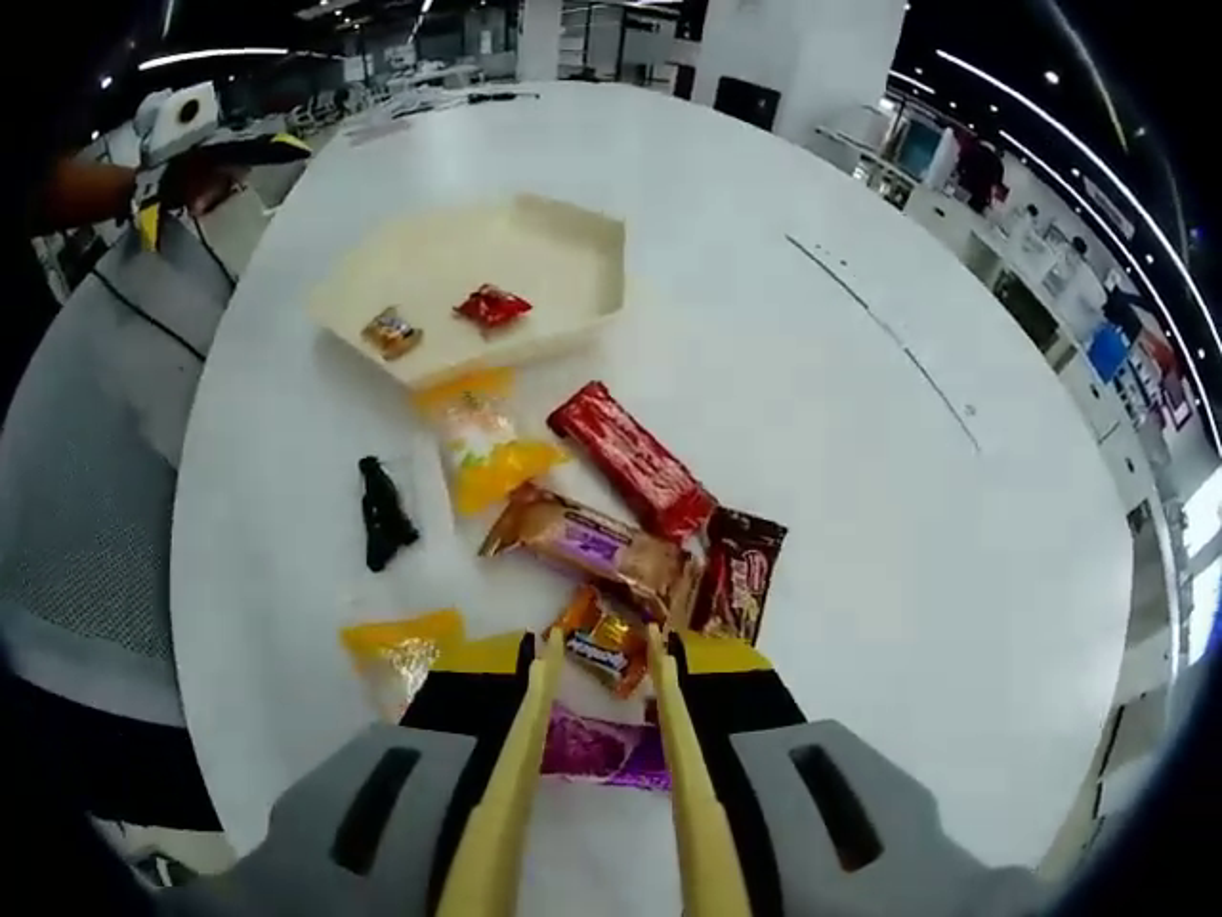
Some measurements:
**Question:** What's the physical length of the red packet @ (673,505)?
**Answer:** Around 8.2 cm

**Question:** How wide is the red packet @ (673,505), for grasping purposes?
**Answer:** Around 2.7 cm

